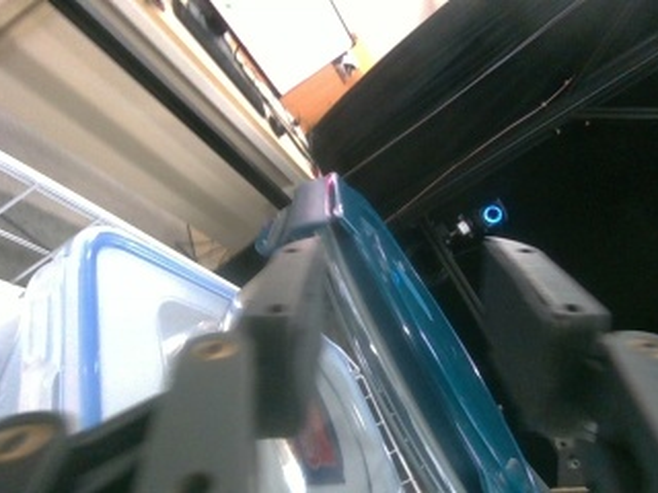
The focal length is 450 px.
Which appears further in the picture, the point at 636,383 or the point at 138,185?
the point at 138,185

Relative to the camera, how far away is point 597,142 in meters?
1.27

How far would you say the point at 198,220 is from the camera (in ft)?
5.85

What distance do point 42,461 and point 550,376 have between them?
3.10 inches

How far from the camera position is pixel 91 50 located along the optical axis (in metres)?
1.21

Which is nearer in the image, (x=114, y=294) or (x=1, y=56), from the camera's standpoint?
(x=114, y=294)

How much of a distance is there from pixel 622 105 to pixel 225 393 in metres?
1.52

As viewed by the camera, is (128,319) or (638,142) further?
(638,142)

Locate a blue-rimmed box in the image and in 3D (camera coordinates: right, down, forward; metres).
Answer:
[120,298], at (-0.061, 0.015, 0.135)

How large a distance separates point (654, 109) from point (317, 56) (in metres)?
1.12

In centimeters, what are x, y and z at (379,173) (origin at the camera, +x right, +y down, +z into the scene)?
(15.1, -21.6, 131.5)

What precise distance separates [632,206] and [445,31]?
94.1 centimetres

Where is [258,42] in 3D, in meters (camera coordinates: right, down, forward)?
(-0.245, -0.715, 1.578)

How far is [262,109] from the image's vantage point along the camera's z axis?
160.7 cm

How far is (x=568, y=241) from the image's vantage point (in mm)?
1232

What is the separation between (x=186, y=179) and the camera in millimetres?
1618

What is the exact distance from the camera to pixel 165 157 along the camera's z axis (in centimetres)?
152.5

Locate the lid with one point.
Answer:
[389, 298]

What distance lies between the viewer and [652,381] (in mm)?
59
